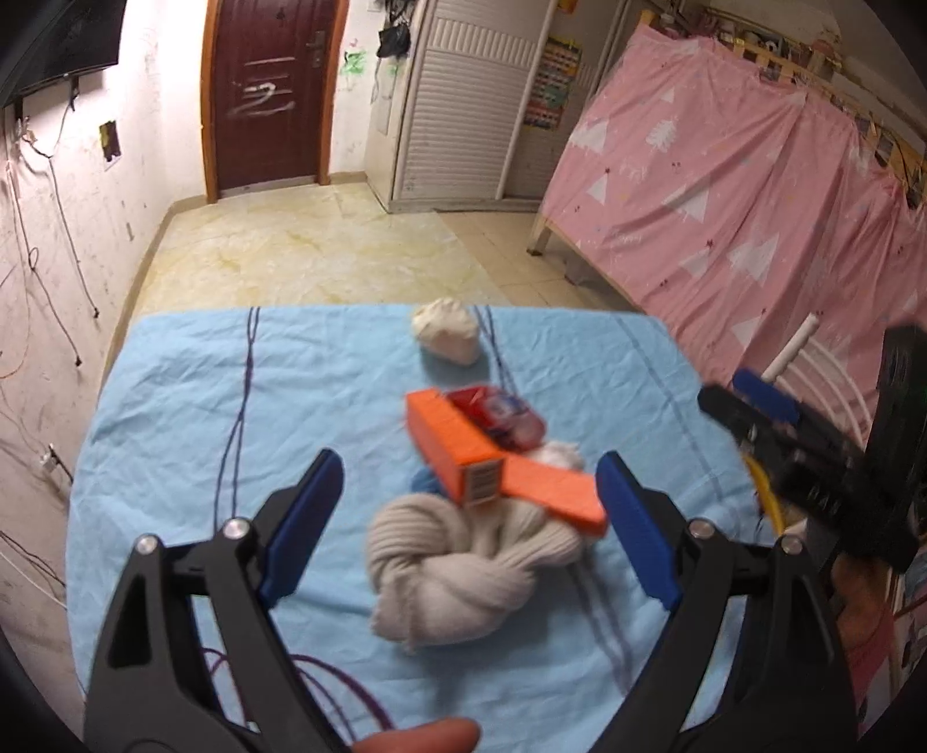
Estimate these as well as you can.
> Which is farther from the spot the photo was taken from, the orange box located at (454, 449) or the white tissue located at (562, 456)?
The white tissue.
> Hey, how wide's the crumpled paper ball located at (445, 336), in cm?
Approximately 5.6 centimetres.
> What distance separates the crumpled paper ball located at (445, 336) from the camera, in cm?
Approximately 25.5 centimetres.
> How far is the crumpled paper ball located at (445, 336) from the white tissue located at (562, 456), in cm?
Approximately 11.6 centimetres.
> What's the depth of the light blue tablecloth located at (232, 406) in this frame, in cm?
Approximately 20.9 centimetres.
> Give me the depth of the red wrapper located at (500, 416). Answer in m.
Approximately 0.206 metres.
